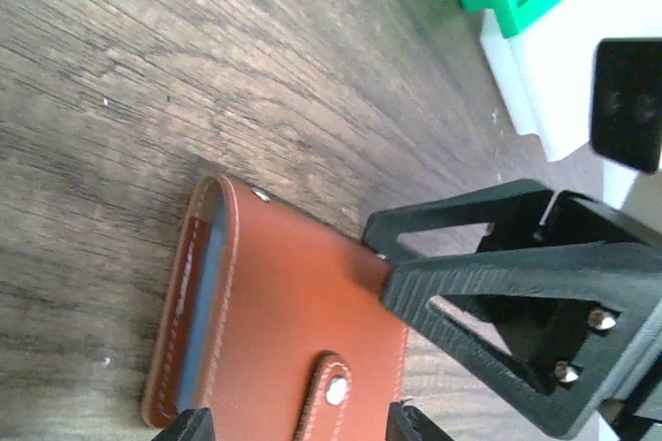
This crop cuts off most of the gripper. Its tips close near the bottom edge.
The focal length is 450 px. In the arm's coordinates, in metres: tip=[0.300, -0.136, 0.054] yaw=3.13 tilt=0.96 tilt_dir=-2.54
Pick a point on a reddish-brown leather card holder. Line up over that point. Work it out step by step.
Reddish-brown leather card holder: at (302, 363)
Going straight down, the gripper lands at: (224, 414)
Error right in the picture ≈ 0.027 m
Error up in the picture ≈ 0.009 m
Picture right, in the arm's axes = (cos(yaw), sin(yaw)) = (cos(3.13), sin(3.13)) = (-1.000, 0.012)
Picture up, in the arm's axes = (-sin(yaw), cos(yaw)) = (-0.012, -1.000)
Move = error right · picture right + error up · picture up = 0.027 · (-1.000, 0.012) + 0.009 · (-0.012, -1.000) = (-0.027, -0.009) m
Goal = tip + move = (0.300, -0.136) + (-0.027, -0.009) = (0.273, -0.145) m
Distance to move = √((-0.027)² + (-0.009)²) = 0.028 m
Lined up before moving (within 0.02 m)? 0.028 ≥ 0.02, so no
